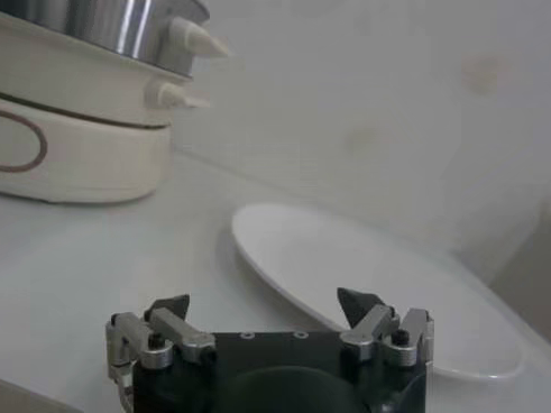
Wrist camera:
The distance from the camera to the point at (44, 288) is twenty-four centimetres.
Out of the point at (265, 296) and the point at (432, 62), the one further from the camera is the point at (432, 62).
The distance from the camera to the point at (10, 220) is twenty-nine centimetres.
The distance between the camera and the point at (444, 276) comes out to fifty centimetres.
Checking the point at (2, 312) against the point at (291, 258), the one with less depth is the point at (2, 312).
